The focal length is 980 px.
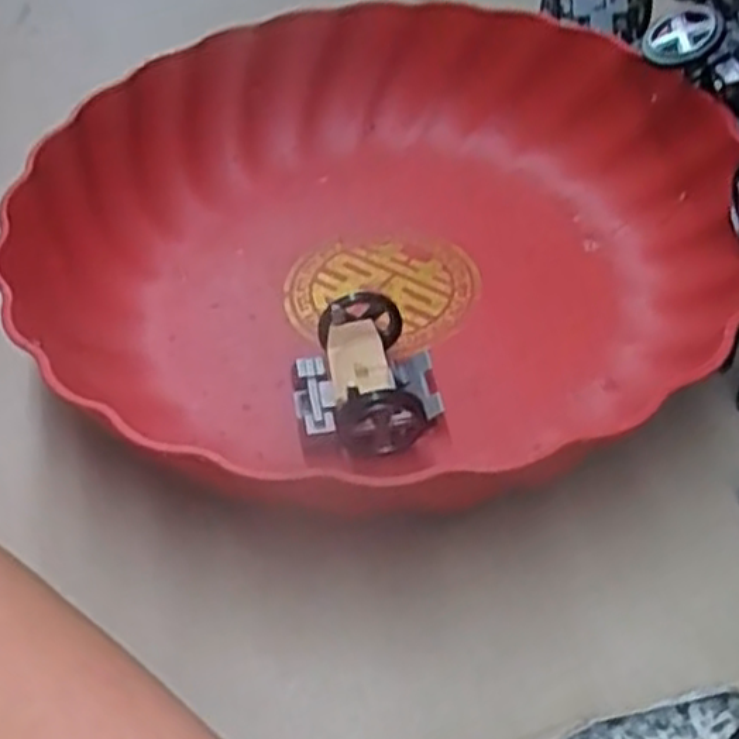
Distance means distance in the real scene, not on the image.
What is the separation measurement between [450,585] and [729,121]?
0.192m

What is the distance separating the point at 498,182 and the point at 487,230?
2.8 cm

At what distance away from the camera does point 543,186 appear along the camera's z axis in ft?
1.305

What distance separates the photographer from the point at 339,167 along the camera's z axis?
0.417 metres

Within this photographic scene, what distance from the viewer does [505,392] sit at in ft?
1.044

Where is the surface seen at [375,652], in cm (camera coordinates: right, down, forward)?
(0.2, 7.5, 26.0)

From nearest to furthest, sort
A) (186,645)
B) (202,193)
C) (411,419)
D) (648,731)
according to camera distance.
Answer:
(648,731)
(186,645)
(411,419)
(202,193)

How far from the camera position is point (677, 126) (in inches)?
14.22

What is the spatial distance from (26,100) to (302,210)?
0.302m

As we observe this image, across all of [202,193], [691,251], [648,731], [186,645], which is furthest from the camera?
[202,193]

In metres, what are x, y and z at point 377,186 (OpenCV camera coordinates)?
(0.003, -0.077, 0.414)

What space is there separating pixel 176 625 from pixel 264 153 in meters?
0.216

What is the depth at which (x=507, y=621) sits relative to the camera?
265mm

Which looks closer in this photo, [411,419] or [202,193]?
[411,419]

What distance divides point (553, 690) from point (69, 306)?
7.77 inches

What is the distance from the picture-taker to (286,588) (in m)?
0.270

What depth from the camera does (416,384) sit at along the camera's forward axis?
0.318m

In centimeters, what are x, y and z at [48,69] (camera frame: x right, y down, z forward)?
(-20.0, -18.6, 61.3)

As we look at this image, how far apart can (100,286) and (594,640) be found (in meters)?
0.206

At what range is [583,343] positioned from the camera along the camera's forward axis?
0.333 m

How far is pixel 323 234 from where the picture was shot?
386mm

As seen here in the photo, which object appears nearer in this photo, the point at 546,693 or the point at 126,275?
the point at 546,693

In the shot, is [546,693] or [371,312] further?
[371,312]
